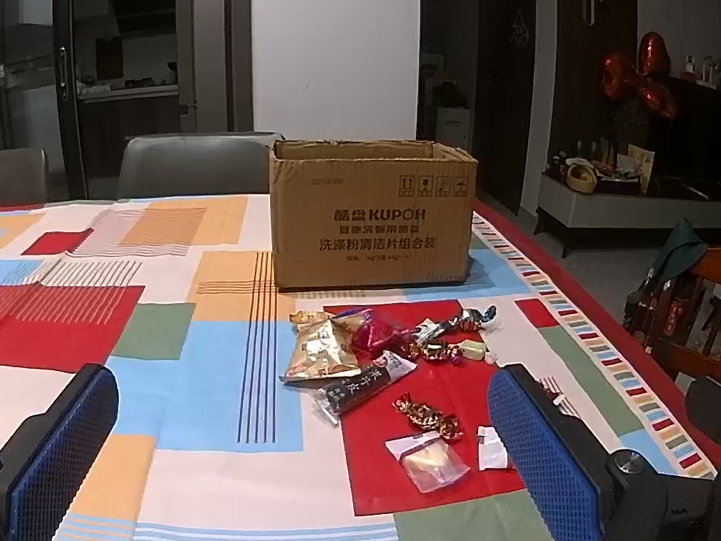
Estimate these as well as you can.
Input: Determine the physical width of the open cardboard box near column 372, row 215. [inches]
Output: 9.1 in
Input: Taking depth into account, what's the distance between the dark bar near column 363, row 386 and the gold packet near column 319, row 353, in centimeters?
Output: 4.8 cm
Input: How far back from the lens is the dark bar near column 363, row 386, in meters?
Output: 0.352 m
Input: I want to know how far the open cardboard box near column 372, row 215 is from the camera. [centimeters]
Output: 49.0 cm
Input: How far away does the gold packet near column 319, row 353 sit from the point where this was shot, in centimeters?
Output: 37.4 cm
